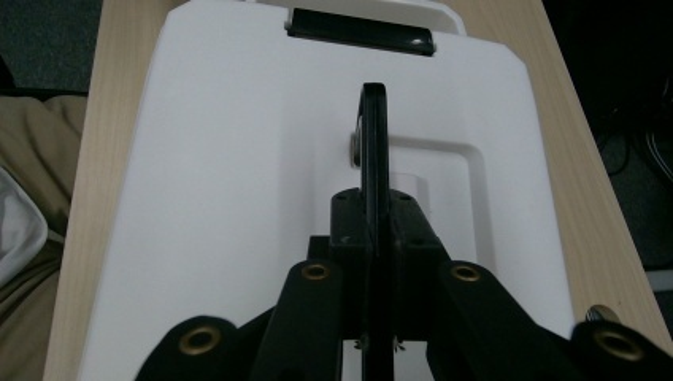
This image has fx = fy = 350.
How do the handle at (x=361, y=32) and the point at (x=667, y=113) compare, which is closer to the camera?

the handle at (x=361, y=32)

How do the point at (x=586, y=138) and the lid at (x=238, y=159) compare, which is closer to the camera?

the lid at (x=238, y=159)

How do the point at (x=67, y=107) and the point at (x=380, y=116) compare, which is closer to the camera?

the point at (x=380, y=116)

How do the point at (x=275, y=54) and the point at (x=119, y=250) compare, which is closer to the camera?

the point at (x=119, y=250)

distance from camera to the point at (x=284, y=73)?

13.6 centimeters

